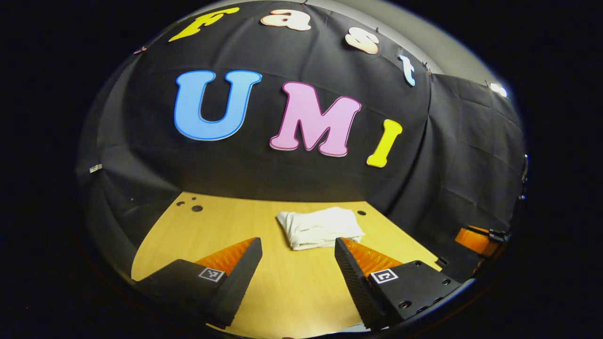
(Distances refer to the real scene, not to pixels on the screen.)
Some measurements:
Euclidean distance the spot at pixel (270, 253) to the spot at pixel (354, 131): 0.622 metres.
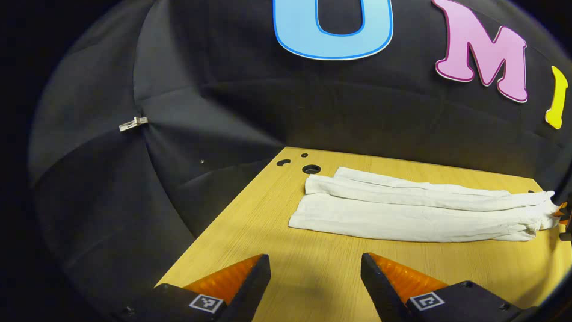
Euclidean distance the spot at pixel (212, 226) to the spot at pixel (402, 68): 0.598 metres.
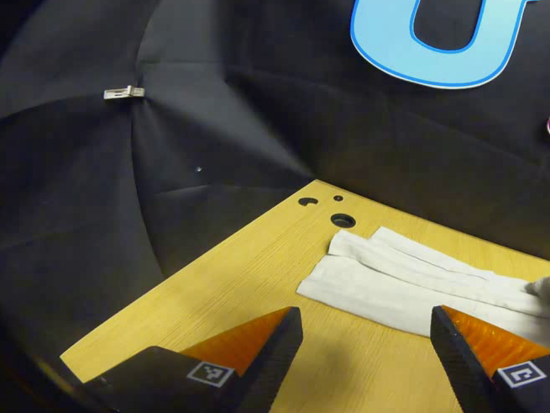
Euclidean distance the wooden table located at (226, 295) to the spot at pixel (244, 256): 0.097 metres.
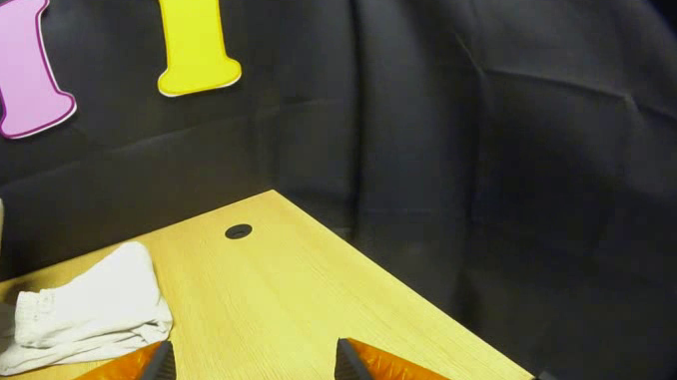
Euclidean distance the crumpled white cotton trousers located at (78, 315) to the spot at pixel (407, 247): 0.798 metres.
